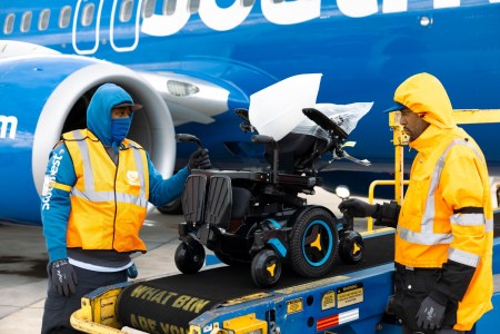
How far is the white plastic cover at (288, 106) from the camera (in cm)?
288.5
